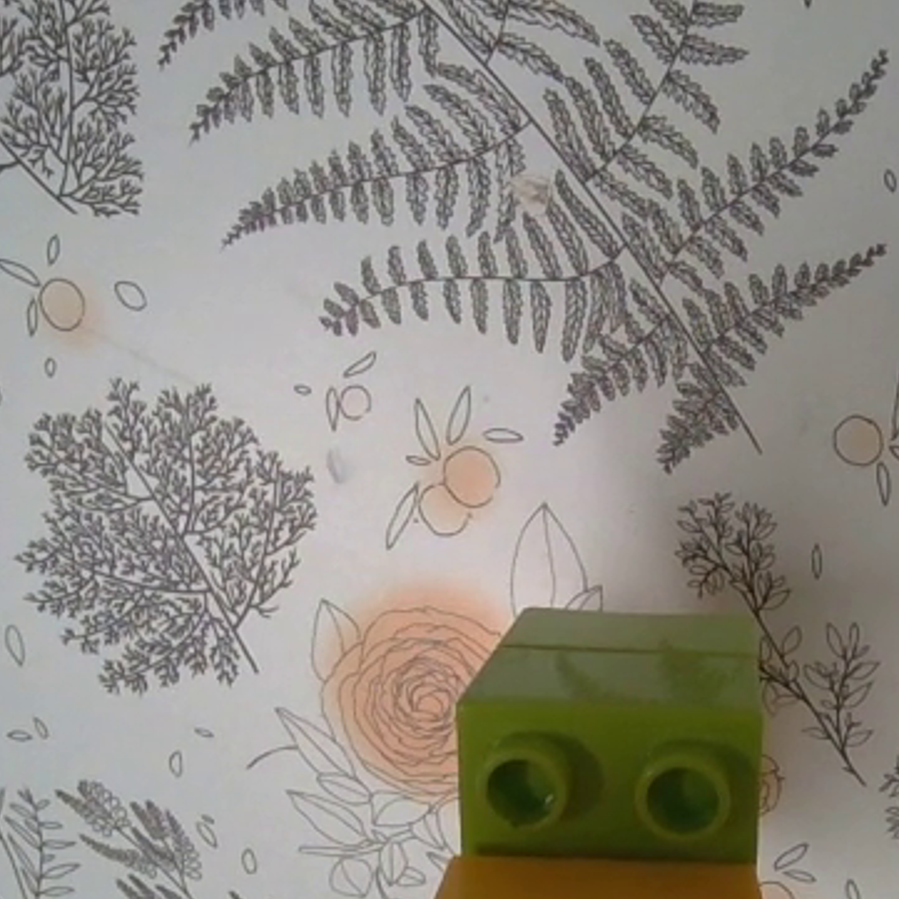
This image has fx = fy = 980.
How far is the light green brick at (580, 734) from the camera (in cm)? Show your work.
Actual span ≈ 3.0 cm
Endpoints: (458, 730), (759, 741)
Span in pixels = √((759 - 458)² + (741 - 730)²) = 301 px
Distance from the camera = focal length × actual span / span in pixels = 980 × 3.0 / 301 = 9.8 cm
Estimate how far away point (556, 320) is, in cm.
16.5
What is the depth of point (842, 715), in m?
0.174
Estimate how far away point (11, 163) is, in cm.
17.1
